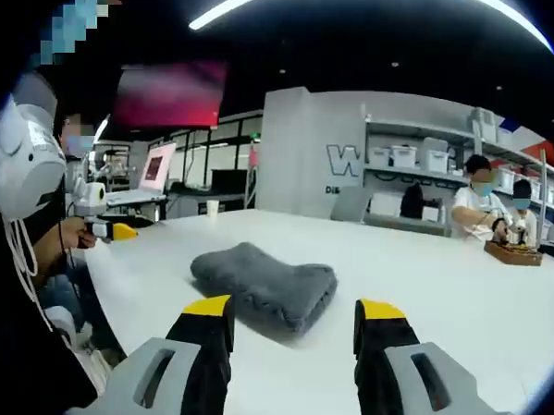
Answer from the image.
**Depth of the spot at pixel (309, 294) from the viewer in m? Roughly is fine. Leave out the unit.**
0.26

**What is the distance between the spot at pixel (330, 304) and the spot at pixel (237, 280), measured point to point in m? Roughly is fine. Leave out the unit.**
0.17

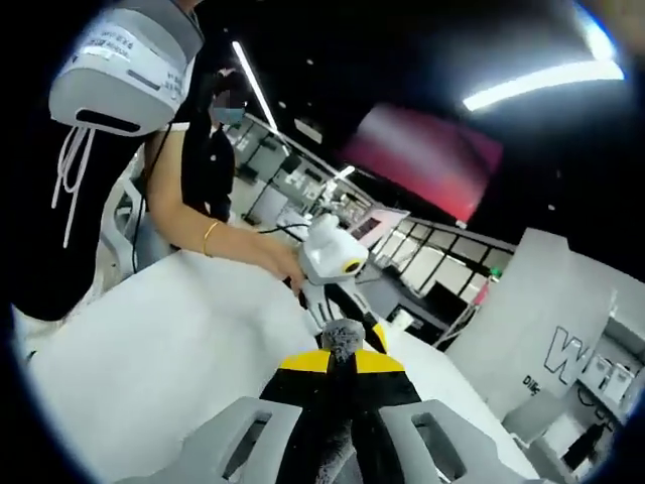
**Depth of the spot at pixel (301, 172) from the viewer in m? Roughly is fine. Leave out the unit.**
4.84

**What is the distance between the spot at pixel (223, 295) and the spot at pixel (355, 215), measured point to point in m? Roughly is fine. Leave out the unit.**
5.12

